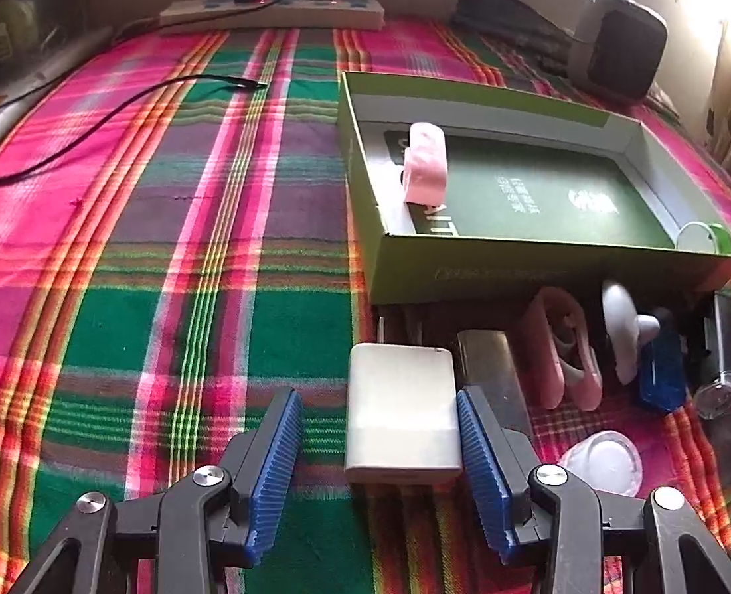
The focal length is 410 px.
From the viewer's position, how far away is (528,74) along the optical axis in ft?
1.24

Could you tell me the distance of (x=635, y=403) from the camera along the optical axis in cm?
14.1

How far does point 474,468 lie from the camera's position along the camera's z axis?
93 mm

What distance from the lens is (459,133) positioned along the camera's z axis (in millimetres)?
245

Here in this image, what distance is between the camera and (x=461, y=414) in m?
0.11

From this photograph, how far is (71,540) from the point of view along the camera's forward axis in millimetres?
52

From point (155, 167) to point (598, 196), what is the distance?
0.27 m

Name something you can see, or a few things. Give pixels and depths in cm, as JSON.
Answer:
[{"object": "flat silver case", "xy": [492, 373], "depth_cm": 13.4}, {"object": "plaid cloth", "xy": [124, 265], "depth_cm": 15.3}]

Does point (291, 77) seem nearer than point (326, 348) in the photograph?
No

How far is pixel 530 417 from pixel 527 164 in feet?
0.56

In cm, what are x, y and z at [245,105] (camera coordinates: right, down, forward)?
(-8.0, -12.7, 24.3)

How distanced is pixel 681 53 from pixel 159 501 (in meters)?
0.87

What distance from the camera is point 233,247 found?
16.6 cm

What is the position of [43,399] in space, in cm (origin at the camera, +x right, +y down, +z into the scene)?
(-11.8, 3.8, 11.2)

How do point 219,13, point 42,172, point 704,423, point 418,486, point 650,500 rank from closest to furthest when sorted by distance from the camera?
point 650,500
point 418,486
point 704,423
point 42,172
point 219,13

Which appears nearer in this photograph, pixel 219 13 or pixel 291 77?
pixel 291 77

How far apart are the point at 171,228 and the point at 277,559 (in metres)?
0.14

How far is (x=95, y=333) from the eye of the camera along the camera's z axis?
13.2 centimetres
